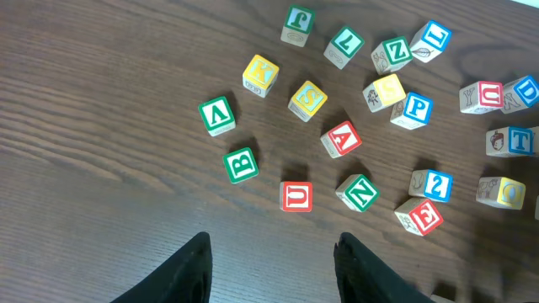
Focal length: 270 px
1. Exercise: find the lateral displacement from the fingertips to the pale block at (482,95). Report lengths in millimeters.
Roughly 244 mm to the right.
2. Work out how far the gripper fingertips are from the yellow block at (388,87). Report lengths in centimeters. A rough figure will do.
Estimated at 27 cm.
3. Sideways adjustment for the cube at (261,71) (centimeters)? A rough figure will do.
Should be 1 cm to the left.
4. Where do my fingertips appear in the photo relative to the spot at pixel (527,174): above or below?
The fingertips appear below the spot at pixel (527,174) in the photo.
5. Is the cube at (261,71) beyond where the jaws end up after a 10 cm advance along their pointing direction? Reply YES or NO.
YES.
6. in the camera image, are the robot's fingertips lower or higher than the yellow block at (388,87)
In the camera image, the robot's fingertips appear lower than the yellow block at (388,87).
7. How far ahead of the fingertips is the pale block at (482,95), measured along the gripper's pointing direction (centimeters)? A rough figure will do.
Around 24 cm to go.
